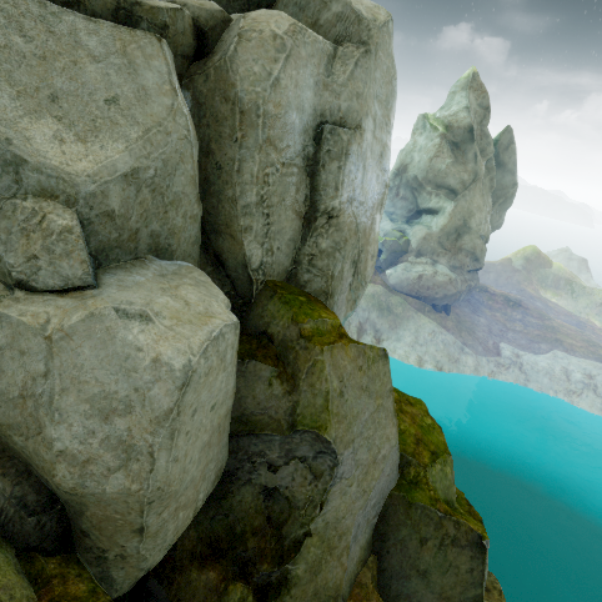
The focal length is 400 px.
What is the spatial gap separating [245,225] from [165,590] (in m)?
8.90

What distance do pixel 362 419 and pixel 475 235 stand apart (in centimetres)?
4899

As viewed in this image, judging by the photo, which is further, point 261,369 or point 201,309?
point 261,369

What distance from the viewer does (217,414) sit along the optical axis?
26.6 feet

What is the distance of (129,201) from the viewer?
7620 mm

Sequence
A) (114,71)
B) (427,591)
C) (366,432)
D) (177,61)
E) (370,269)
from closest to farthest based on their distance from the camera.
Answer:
(114,71), (177,61), (366,432), (427,591), (370,269)

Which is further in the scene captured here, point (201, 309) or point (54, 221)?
point (201, 309)

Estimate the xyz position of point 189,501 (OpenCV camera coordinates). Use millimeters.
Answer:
(-2192, 3946, 7787)

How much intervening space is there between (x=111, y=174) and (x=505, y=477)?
42.3 metres

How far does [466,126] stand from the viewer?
53053 mm

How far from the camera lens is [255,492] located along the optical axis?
1030 cm

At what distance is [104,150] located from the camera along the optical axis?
23.7 feet

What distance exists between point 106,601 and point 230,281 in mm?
7473

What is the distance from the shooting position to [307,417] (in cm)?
979

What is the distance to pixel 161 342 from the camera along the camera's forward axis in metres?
6.42

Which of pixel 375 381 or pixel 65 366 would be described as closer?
pixel 65 366

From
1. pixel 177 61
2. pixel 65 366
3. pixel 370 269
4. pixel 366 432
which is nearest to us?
pixel 65 366

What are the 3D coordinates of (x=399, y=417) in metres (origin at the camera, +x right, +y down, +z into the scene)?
(3.59, 4.29, 14.45)

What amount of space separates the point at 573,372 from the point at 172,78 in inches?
2060

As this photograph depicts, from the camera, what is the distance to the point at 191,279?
27.3 ft

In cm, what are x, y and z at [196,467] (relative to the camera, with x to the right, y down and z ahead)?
(-199, 320, 760)

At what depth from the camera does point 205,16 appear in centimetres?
990

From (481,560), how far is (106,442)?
11.8 meters
